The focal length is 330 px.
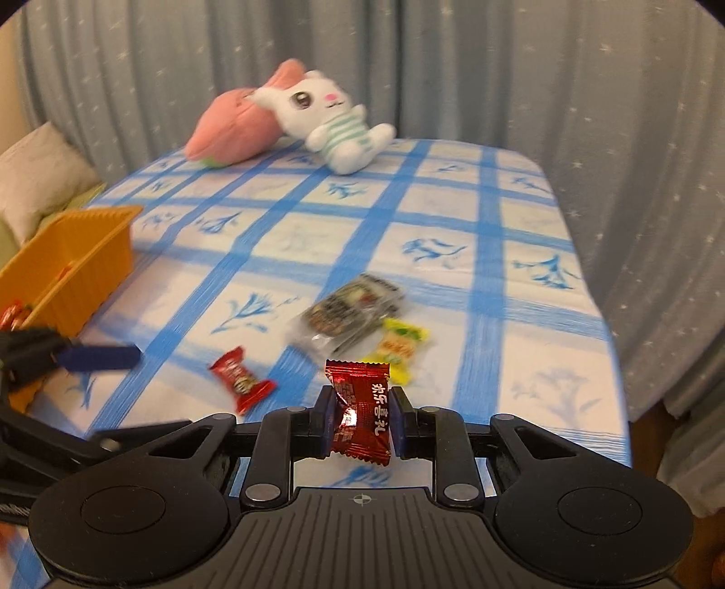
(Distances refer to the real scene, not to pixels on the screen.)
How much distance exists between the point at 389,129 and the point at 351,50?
247mm

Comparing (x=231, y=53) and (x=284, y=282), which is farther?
(x=231, y=53)

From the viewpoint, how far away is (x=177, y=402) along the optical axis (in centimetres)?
20.2

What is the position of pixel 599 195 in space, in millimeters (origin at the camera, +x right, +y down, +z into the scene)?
(502, -250, 555)

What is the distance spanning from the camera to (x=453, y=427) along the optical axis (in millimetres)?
84

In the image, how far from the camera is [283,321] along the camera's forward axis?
25.3 cm

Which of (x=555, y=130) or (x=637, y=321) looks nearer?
(x=555, y=130)

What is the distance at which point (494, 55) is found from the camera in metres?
0.47

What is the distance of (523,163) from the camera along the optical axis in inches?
19.36

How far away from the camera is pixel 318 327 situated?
21.9cm

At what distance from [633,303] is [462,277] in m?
0.83

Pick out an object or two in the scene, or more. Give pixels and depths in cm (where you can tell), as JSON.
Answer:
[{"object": "blue-checked tablecloth", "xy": [490, 272], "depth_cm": 27.9}, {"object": "white rabbit plush", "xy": [335, 127], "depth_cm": 40.2}, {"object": "orange basket", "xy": [77, 254]}, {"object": "dark red candy", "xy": [363, 410], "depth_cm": 13.4}, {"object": "pillow", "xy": [36, 186]}, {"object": "pink plush", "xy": [231, 132], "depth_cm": 44.7}]

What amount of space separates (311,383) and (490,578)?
0.18 meters

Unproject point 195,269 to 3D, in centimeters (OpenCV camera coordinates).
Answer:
(-16.6, -4.4, 30.7)

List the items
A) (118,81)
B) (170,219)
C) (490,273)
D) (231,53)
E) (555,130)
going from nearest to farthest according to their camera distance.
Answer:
(490,273)
(170,219)
(555,130)
(231,53)
(118,81)

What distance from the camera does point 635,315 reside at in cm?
74.9

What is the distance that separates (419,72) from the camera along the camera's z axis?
20.54 inches

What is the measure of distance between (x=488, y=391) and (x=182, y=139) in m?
0.99
